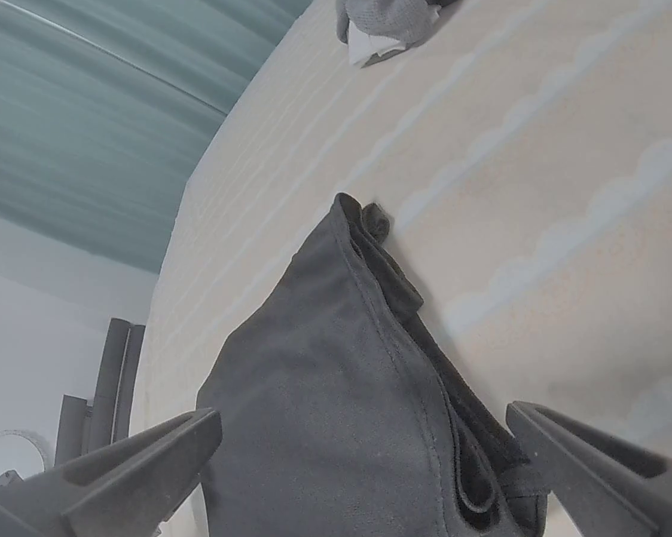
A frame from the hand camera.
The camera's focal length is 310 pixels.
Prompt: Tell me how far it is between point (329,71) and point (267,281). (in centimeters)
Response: about 31.0 cm

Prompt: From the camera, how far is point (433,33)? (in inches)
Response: about 9.0 in

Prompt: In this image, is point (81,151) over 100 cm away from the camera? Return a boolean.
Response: true

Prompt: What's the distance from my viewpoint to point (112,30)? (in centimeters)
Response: about 99.3 cm

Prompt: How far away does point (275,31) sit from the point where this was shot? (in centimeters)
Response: about 115.9 cm

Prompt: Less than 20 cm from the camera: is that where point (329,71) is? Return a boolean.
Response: false

